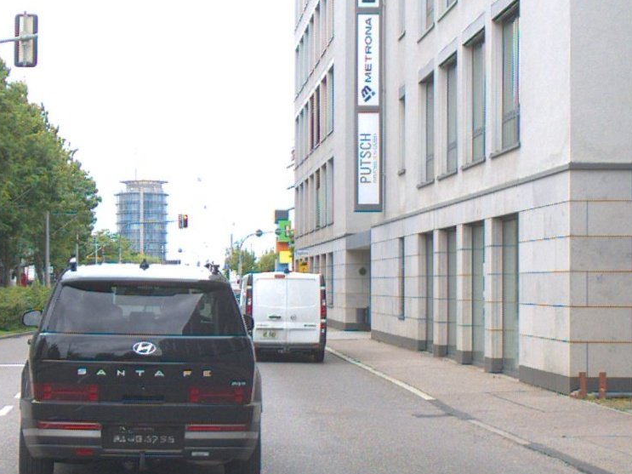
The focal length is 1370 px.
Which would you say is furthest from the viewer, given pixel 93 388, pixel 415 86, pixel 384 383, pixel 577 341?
pixel 415 86

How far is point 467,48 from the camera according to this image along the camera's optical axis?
94.9 ft

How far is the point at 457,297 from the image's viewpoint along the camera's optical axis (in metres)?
31.4

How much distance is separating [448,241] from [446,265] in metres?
0.51

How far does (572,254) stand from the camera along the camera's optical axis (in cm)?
2082

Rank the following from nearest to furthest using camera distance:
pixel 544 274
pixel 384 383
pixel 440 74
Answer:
pixel 544 274 < pixel 384 383 < pixel 440 74

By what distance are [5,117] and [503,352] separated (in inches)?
1848

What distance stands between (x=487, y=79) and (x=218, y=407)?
58.5ft

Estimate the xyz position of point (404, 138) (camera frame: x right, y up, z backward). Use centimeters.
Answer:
(236, 252, -3725)

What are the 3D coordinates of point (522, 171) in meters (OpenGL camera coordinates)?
(3.53, 1.07, -24.00)

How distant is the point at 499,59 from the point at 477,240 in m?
4.10

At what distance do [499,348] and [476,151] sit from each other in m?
4.64

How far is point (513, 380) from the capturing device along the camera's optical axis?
23.9m

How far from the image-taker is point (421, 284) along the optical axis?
34062 millimetres

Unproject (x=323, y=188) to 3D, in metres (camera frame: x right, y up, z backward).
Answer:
(0.29, 1.96, -58.24)

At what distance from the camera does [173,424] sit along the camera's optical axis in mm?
9554

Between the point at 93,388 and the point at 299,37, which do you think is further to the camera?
the point at 299,37

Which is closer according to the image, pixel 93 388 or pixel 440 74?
pixel 93 388

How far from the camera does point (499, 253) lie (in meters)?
26.1

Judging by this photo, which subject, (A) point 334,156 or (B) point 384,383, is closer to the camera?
(B) point 384,383

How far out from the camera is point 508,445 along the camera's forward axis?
49.5 ft

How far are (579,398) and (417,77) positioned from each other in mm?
15833

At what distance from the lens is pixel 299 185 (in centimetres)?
6895
